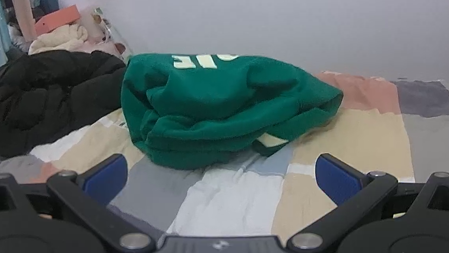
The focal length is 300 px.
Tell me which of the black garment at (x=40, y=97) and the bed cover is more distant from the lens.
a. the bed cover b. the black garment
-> b. the black garment
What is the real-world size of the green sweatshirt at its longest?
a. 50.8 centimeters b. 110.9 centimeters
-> a. 50.8 centimeters
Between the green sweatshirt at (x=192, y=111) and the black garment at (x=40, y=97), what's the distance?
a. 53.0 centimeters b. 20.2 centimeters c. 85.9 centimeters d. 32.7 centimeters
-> a. 53.0 centimeters
